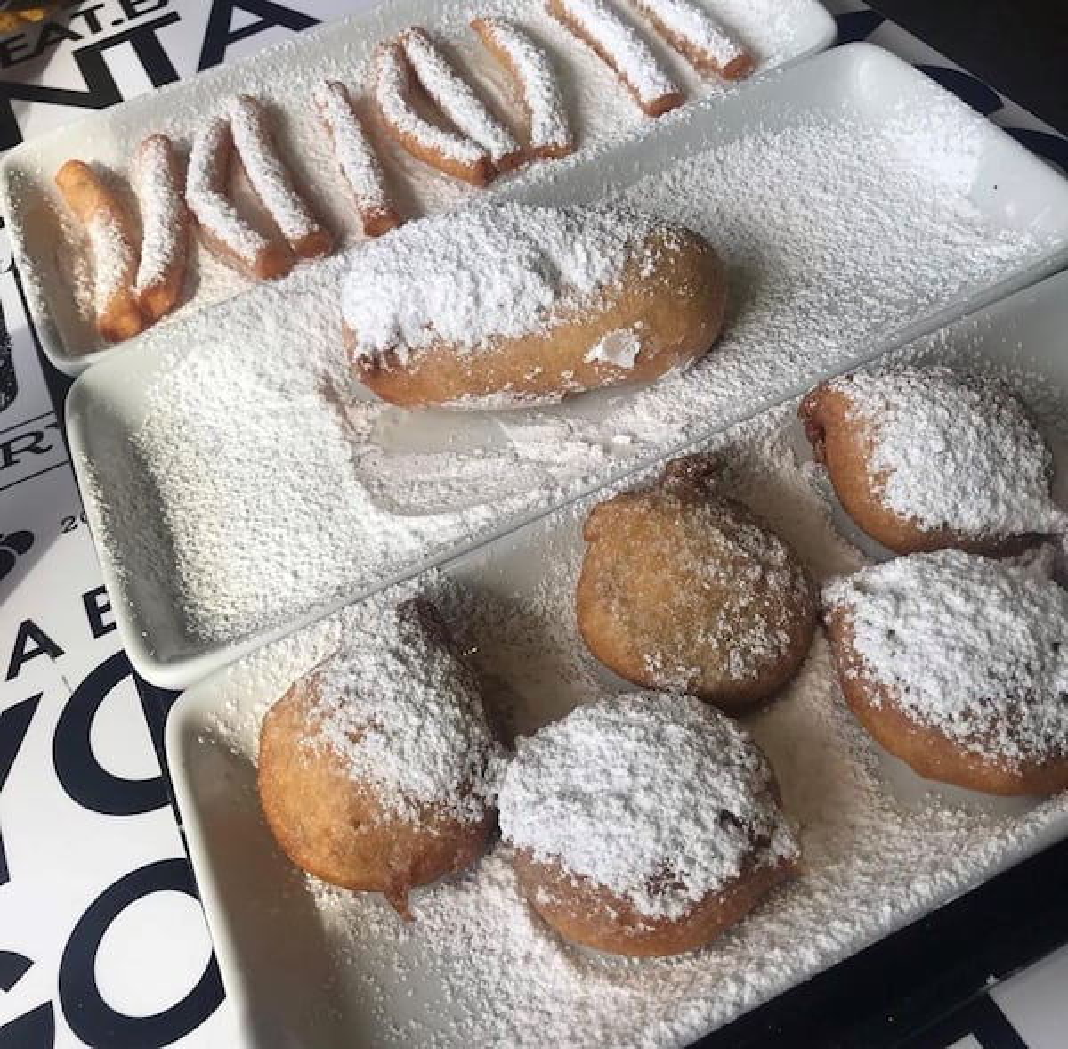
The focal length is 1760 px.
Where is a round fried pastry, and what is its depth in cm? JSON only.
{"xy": [380, 763], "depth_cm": 41.7}
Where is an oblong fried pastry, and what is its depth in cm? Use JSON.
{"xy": [527, 303], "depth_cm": 48.6}
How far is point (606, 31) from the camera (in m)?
0.612
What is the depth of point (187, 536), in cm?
48.9
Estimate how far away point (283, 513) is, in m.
0.488
